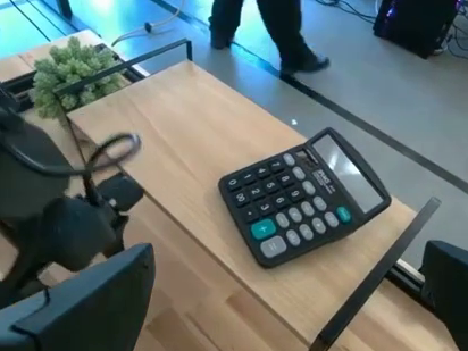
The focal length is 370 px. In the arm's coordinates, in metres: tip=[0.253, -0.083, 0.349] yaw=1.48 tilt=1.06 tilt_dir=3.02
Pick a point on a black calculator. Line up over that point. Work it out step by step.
Black calculator: at (306, 194)
Spot straight below the gripper: below the image
Error right in the image ≈ 0.049 m
Error up in the image ≈ 0.192 m
Image right, in the arm's axes = (cos(yaw), sin(yaw)) = (cos(1.48), sin(1.48)) = (0.091, 0.996)
Image up, in the arm's axes = (-sin(yaw), cos(yaw)) = (-0.996, 0.091)
Move = error right × image right + error up × image up = 0.049 × (0.091, 0.996) + 0.192 × (-0.996, 0.091) = (-0.187, 0.066) m
New position = tip + move = (0.253, -0.083) + (-0.187, 0.066) = (0.066, -0.017) m
Distance to move = √((-0.187)² + 0.066²) = 0.198 m
Lined up already (within 0.02 m)? 0.198 ≥ 0.02, so no
